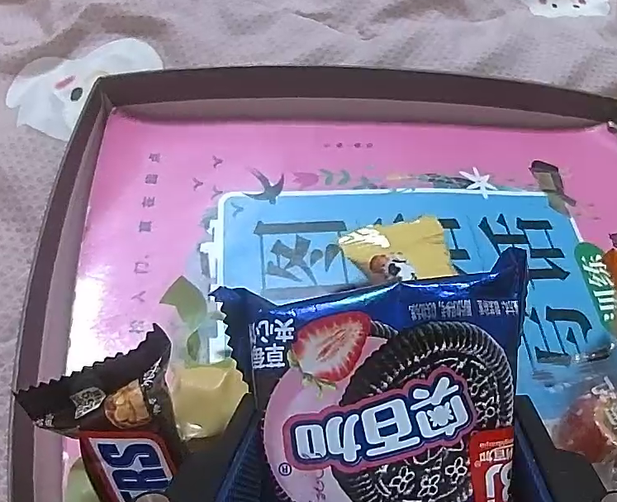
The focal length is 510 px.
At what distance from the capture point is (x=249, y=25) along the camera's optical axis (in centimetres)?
29.5

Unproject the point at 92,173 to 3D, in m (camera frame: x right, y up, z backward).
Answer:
(-0.097, 0.034, -0.210)

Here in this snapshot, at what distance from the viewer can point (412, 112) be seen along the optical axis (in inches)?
10.03

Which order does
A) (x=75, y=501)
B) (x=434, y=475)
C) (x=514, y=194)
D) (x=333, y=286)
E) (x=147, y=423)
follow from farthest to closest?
(x=514, y=194) > (x=333, y=286) > (x=75, y=501) > (x=147, y=423) > (x=434, y=475)

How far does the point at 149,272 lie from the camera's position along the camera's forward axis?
194 millimetres

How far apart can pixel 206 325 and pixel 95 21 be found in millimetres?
214

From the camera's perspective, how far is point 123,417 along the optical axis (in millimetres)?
108

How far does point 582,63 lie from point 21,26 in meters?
0.379

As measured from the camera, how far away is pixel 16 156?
20.4 cm

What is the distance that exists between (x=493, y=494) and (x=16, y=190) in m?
0.212

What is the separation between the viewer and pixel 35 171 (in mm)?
203

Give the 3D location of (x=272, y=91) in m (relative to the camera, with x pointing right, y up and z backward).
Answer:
(-0.019, 0.077, -0.240)

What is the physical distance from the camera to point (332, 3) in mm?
309

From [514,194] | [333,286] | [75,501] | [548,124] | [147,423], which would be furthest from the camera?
[548,124]

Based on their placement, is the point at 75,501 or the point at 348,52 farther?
the point at 348,52

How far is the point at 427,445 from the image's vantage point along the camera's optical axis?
0.090 meters

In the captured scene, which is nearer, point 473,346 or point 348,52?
point 473,346

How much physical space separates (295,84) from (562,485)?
0.695 ft

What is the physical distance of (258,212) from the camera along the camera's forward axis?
21.5 centimetres

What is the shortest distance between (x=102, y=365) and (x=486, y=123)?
0.752ft

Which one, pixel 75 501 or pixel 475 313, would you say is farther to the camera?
pixel 75 501

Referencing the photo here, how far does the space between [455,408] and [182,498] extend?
5.4 cm

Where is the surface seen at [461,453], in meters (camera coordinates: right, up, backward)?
(0.028, -0.039, -0.089)
